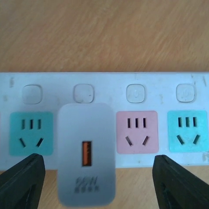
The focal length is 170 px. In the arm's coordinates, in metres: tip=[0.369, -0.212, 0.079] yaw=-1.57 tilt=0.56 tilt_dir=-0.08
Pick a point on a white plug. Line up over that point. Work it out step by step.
White plug: at (86, 152)
Where the gripper would land: (98, 163)
Gap right in the image ≈ -0.006 m
Gap up in the image ≈ 0.008 m
Image right, in the arm's axes = (cos(yaw), sin(yaw)) = (cos(-1.57), sin(-1.57)) = (0.001, -1.000)
Image up, in the arm's axes = (-sin(yaw), cos(yaw)) = (1.000, 0.001)
Move = gap right × image right + gap up × image up = -0.006 × (0.001, -1.000) + 0.008 × (1.000, 0.001) = (0.008, 0.006) m
Target = tip + move = (0.369, -0.212) + (0.008, 0.006) = (0.377, -0.206) m
Length of the move = √(0.008² + 0.006²) = 0.010 m
Lined up before moving (within 0.02 m)? 0.010 < 0.02, so yes
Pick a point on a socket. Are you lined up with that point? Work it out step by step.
Socket: at (204, 87)
Where the gripper would land: (98, 163)
Gap right in the image ≈ 0.089 m
Gap up in the image ≈ 0.053 m
Image right, in the arm's axes = (cos(yaw), sin(yaw)) = (cos(-1.57), sin(-1.57)) = (0.001, -1.000)
Image up, in the arm's axes = (-sin(yaw), cos(yaw)) = (1.000, 0.001)
Move = gap right × image right + gap up × image up = 0.089 × (0.001, -1.000) + 0.053 × (1.000, 0.001) = (0.053, -0.089) m
Target = tip + move = (0.369, -0.212) + (0.053, -0.089) = (0.422, -0.301) m
Length of the move = √(0.053² + (-0.089)²) = 0.104 m
Lined up (within 0.02 m)? 0.104 ≥ 0.02, so no
